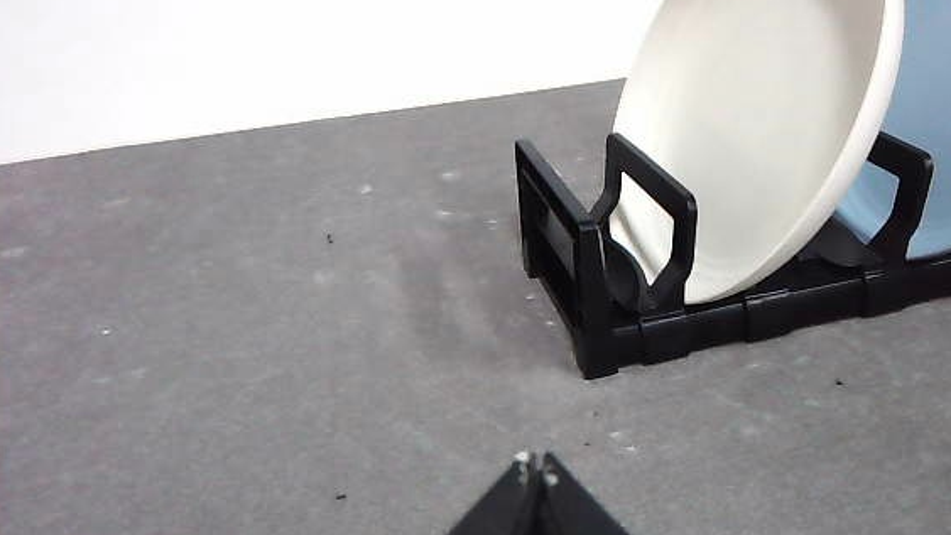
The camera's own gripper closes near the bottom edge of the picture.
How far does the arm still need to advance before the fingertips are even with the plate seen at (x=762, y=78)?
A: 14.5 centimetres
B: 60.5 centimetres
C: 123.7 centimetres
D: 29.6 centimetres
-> D
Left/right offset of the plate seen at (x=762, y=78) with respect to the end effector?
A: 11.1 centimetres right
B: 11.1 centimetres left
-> A
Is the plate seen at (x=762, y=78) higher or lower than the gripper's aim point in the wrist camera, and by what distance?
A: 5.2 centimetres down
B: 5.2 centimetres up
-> B
